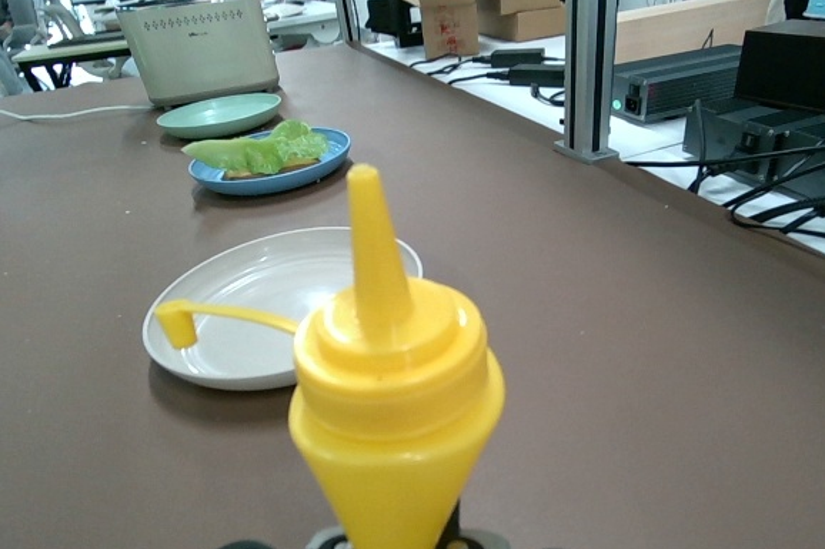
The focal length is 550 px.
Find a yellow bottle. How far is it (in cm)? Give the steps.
Position in the image: (397, 399)
Edge pixels: (298, 381), (484, 442)
Apparent size = sqrt((484 - 298)^2 + (442 - 381)^2) = 196 px
Physical size: about 3.6 cm
Distance from the camera = focal length * physical size / apparent size = 550 * 3.6 / 196 = 10.1 cm
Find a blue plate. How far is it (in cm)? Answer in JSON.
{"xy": [204, 174], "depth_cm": 64.8}
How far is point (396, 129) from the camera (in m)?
0.816
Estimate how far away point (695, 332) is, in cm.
36.3
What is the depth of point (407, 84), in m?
1.064
